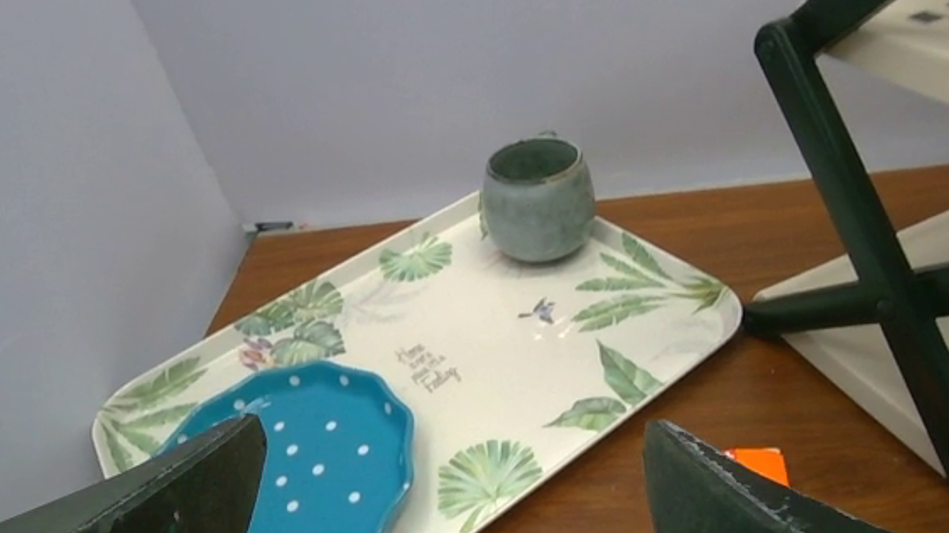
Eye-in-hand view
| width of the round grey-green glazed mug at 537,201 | 0.094 meters |
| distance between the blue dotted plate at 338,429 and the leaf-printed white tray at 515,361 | 0.139 meters |
